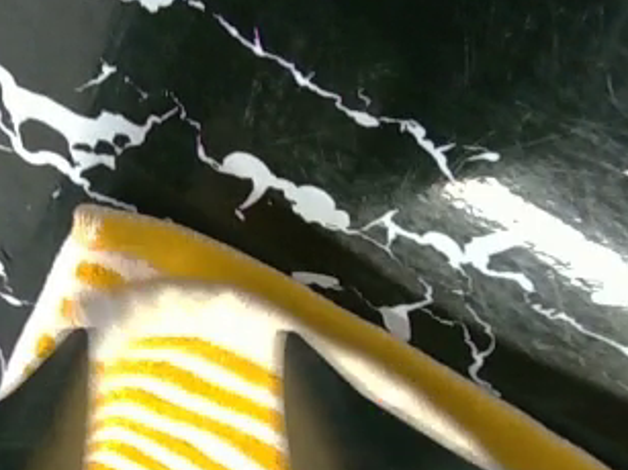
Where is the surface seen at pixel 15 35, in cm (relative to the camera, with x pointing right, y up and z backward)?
(-6.2, 4.2, -16.0)

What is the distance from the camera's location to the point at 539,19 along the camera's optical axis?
13.4cm

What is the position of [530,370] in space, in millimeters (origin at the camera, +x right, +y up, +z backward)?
(45, -29, -177)

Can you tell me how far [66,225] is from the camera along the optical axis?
18.8cm

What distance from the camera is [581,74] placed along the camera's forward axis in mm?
137

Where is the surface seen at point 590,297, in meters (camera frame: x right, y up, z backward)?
(0.052, -0.012, -0.162)

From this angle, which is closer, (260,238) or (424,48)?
(424,48)

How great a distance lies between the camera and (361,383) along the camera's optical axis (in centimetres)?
17.2

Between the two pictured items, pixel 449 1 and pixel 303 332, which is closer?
pixel 449 1

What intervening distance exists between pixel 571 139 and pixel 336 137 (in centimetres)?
4.1

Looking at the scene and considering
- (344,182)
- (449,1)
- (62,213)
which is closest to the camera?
(449,1)

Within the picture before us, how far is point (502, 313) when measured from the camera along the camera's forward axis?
0.17 meters

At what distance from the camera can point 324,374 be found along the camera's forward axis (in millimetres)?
118

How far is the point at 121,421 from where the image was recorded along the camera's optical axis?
0.21 metres

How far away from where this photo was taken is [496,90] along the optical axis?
14.2 centimetres

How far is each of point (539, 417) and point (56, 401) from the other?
118mm

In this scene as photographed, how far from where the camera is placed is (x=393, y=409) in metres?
0.17

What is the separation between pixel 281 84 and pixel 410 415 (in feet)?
0.24

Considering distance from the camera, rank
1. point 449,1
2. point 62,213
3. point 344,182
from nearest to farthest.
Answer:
point 449,1
point 344,182
point 62,213

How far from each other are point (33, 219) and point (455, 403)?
0.11m

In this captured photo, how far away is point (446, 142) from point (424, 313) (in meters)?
0.04

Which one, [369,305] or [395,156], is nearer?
[395,156]

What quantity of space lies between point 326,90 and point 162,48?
33 millimetres
